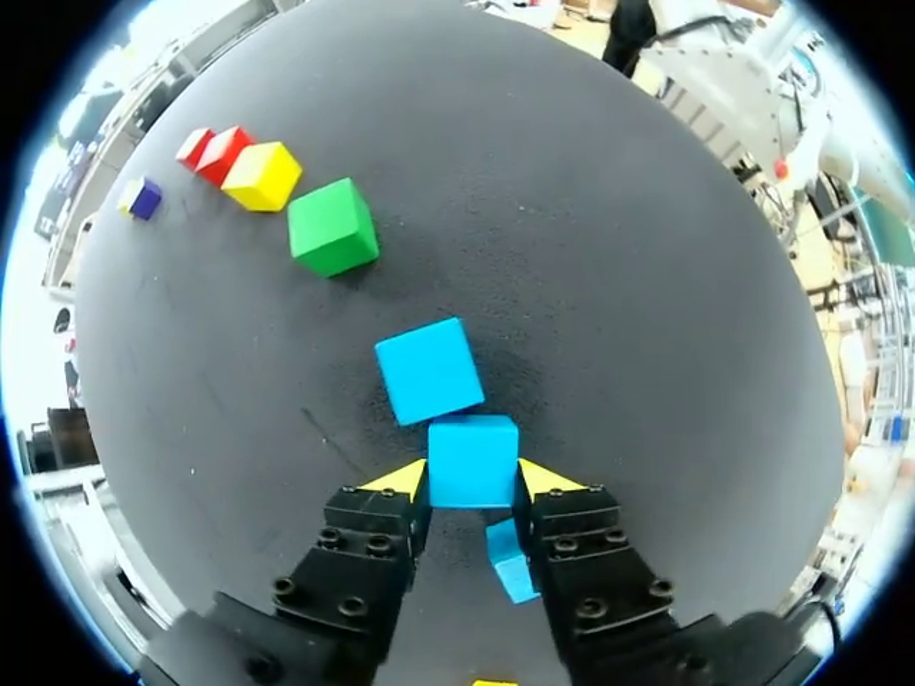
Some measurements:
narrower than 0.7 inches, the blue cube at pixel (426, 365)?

no

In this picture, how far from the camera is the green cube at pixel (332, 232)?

About 4 inches from the camera.

